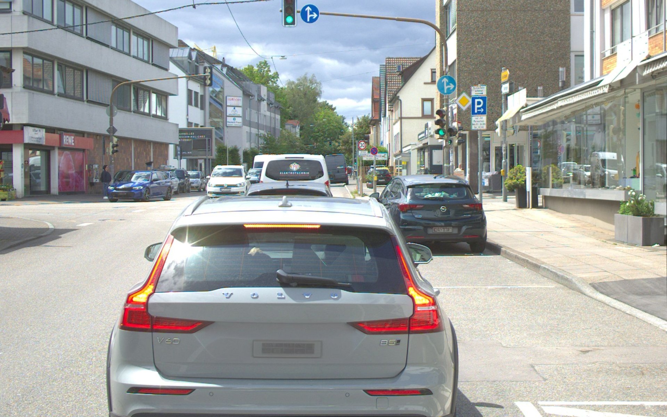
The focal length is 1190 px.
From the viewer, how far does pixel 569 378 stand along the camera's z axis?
963 centimetres

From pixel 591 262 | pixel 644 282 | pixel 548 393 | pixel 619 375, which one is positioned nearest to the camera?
pixel 548 393

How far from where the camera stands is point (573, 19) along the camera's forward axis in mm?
52927

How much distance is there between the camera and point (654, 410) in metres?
8.33

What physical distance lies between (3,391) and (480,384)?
3.65m

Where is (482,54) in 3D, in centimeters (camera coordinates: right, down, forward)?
(673, -663, 5301)

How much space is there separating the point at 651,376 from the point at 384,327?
15.7 ft

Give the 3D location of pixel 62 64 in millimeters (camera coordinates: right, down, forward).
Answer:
(-14176, -7295, 62746)

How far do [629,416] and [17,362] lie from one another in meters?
5.24

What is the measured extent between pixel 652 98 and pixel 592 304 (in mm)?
9400

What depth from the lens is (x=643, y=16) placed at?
3218 cm

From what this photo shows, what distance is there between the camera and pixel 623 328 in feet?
41.1

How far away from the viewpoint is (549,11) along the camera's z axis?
5296 centimetres

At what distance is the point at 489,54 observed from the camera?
174ft

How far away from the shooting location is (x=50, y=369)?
32.6 ft

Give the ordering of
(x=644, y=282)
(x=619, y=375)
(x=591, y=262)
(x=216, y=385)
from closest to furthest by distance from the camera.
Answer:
1. (x=216, y=385)
2. (x=619, y=375)
3. (x=644, y=282)
4. (x=591, y=262)

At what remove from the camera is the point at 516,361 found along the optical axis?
10.4 m

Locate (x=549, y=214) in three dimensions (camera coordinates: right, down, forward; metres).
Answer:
(5.84, 0.27, 31.88)

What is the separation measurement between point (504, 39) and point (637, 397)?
4548cm

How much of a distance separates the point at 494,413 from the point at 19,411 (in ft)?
10.7

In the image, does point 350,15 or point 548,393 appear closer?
point 548,393

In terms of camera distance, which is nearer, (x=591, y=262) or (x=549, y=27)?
(x=591, y=262)
